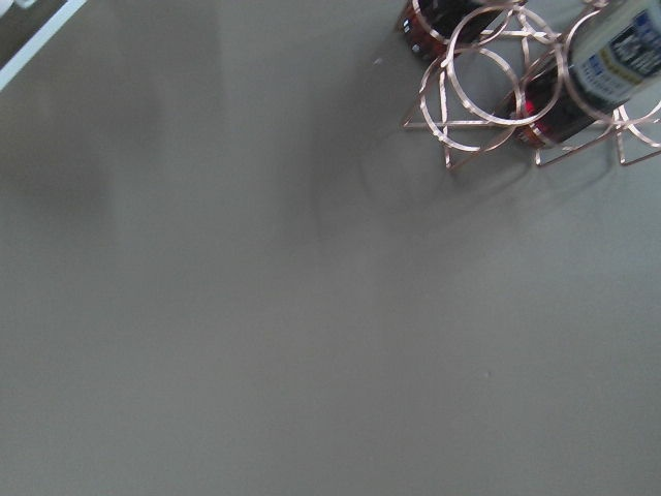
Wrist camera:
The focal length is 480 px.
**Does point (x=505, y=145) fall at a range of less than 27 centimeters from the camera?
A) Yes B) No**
B

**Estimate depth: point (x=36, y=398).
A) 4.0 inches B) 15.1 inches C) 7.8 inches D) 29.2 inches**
B

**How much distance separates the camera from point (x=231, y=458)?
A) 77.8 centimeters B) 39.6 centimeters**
B

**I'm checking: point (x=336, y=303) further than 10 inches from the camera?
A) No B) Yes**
B

